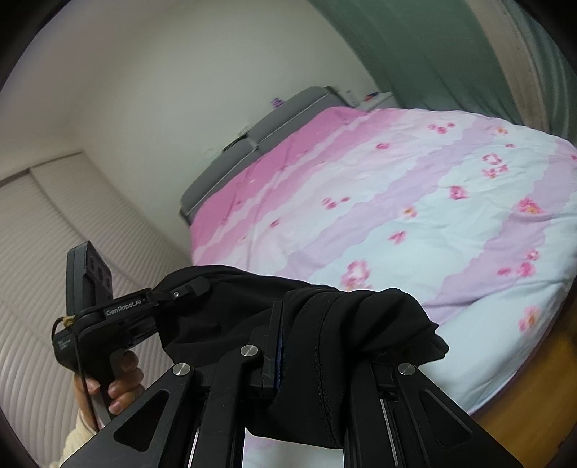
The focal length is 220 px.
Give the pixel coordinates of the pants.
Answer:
(346, 323)

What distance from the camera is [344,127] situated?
4.004ft

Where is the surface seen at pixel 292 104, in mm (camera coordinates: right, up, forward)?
(27, 1338, 1781)

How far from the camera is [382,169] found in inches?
28.67

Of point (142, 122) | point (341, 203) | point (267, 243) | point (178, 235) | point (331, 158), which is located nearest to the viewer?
point (341, 203)

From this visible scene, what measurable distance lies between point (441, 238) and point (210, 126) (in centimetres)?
217.3

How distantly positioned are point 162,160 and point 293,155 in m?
1.429

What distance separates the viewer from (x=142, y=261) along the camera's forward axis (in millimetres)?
1674

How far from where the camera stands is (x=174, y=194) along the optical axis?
6.838 feet

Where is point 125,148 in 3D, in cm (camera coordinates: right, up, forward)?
(-171.3, 104.2, 169.9)

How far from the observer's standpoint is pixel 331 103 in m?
1.721

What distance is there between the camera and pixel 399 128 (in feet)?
2.700

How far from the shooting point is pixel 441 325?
1.068 feet

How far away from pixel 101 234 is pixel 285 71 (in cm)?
227.8

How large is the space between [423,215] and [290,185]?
28.92 inches

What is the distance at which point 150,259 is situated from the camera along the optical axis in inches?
70.50

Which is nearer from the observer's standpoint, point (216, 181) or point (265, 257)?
point (265, 257)

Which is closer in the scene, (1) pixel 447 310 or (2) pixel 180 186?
(1) pixel 447 310
